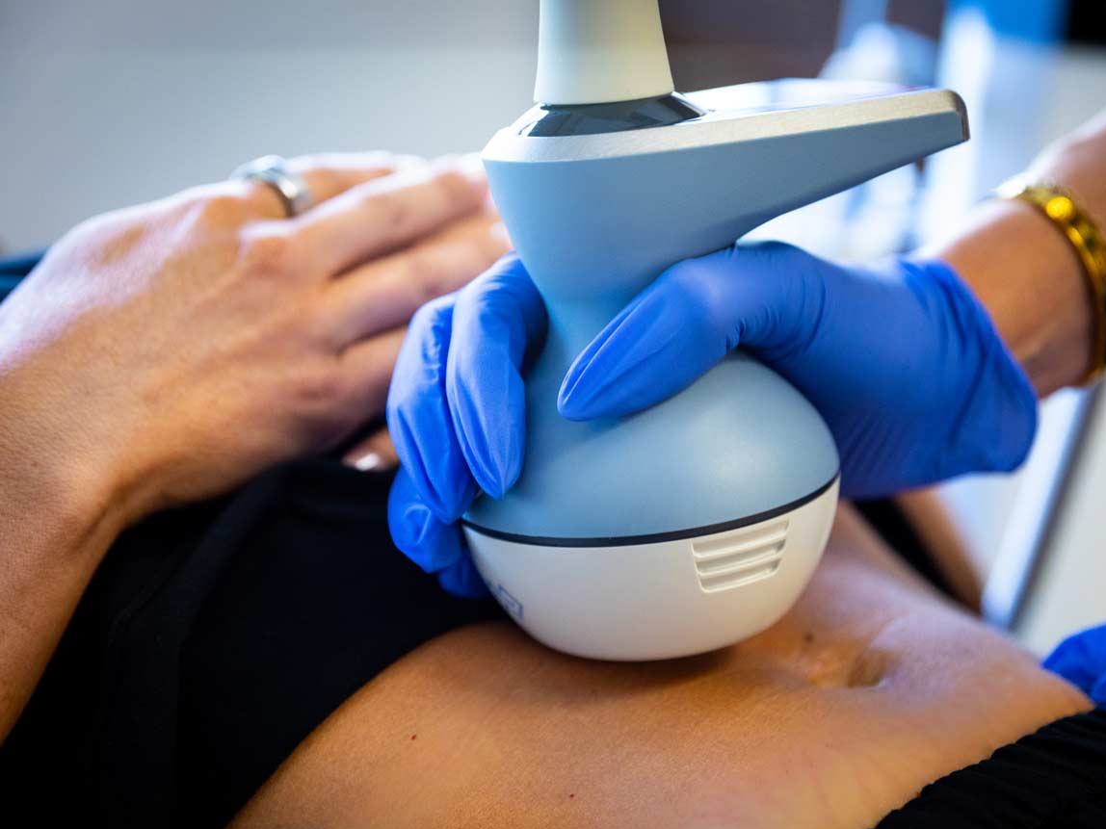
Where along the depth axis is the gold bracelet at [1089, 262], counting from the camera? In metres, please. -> 0.485 m
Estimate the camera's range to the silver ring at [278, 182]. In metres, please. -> 0.461 m
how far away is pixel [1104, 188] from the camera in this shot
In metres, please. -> 0.497 m
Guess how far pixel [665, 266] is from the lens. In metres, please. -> 0.353 m
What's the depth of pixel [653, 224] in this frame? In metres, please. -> 0.341 m
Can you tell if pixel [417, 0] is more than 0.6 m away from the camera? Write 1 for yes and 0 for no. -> 0
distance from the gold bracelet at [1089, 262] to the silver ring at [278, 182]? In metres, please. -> 0.255 m
